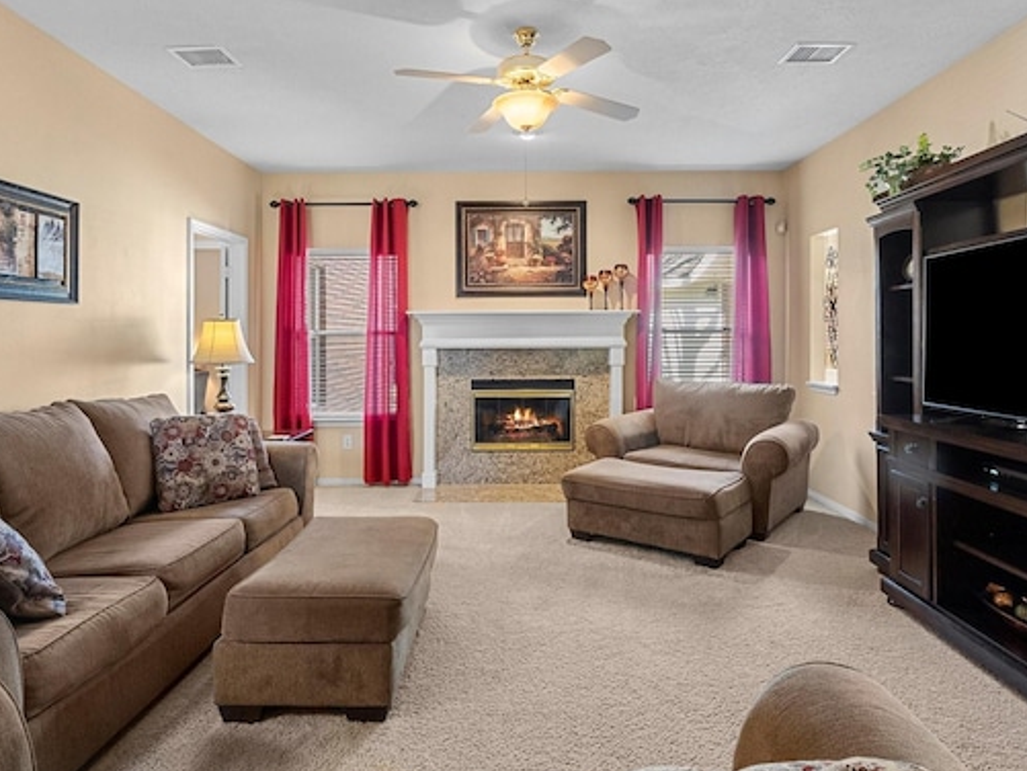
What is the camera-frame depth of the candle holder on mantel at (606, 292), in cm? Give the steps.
Opposite edges: (605, 269), (610, 310)
Physical span parallel to the image plane ≈ 35.3 cm
Span in the image = √((610 − 605)² + (310 − 269)²) = 41 px
Focal length ≈ 680 px
Distance from the camera = focal length × physical span / span in the image = 680 × 35.3 / 41 = 585.5 cm
